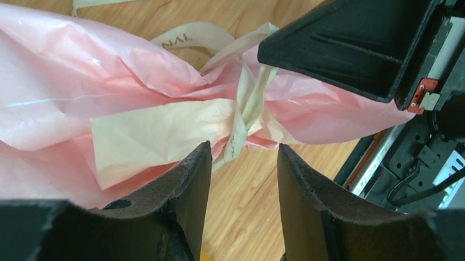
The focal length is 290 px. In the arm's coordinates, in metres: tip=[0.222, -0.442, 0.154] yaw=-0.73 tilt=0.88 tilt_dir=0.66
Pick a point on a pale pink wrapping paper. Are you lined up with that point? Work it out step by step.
Pale pink wrapping paper: at (58, 70)
Going straight down, the gripper lands at: (225, 136)
Gap right in the image ≈ -0.113 m
Gap up in the image ≈ 0.045 m
Image right, in the arm's axes = (cos(yaw), sin(yaw)) = (cos(-0.73), sin(-0.73)) = (0.745, -0.667)
Image up, in the arm's axes = (-sin(yaw), cos(yaw)) = (0.667, 0.745)
Move = gap right × image right + gap up × image up = -0.113 × (0.745, -0.667) + 0.045 × (0.667, 0.745) = (-0.054, 0.109) m
New position = tip + move = (0.222, -0.442) + (-0.054, 0.109) = (0.168, -0.333) m
Distance to move = √((-0.054)² + 0.109²) = 0.122 m
Lined up (within 0.02 m)? 0.122 ≥ 0.02, so no
